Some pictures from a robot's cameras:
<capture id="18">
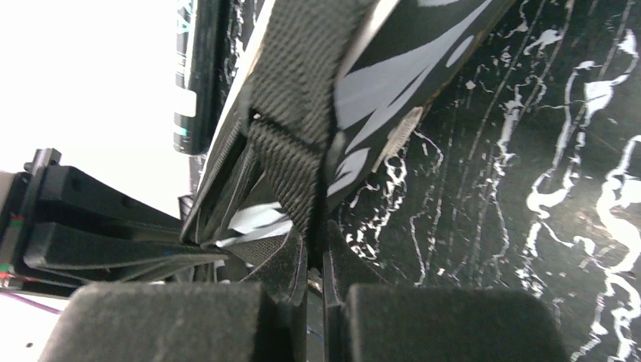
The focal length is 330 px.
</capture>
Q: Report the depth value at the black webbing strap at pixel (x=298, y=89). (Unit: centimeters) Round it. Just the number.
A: 9
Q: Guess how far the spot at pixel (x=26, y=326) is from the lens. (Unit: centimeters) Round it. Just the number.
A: 62
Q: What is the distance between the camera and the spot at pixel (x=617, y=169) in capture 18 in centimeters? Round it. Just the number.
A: 20
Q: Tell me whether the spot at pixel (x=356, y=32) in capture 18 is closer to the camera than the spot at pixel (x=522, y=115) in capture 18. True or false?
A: true
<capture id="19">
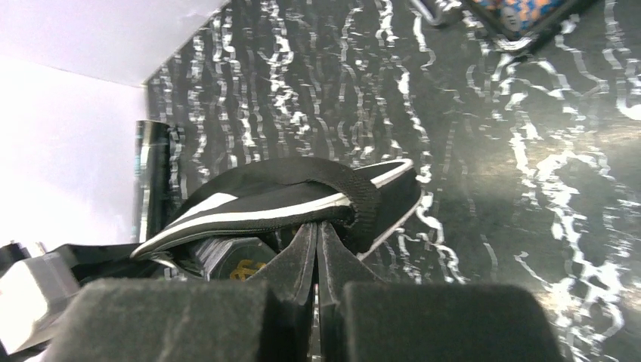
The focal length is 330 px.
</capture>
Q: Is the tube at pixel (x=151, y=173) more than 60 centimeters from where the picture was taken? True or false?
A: true
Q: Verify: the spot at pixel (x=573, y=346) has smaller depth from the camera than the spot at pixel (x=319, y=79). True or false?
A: true
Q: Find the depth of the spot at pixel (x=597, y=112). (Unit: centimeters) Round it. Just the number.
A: 31
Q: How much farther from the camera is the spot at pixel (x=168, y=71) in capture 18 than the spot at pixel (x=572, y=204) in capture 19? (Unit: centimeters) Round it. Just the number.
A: 38
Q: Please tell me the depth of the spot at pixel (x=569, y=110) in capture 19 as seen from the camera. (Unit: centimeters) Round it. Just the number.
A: 32
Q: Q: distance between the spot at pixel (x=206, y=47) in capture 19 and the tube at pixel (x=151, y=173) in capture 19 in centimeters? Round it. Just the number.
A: 33
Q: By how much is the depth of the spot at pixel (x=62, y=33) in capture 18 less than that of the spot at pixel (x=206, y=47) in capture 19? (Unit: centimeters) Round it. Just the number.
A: 16
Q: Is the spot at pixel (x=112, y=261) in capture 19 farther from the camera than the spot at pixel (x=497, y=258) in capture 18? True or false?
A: true
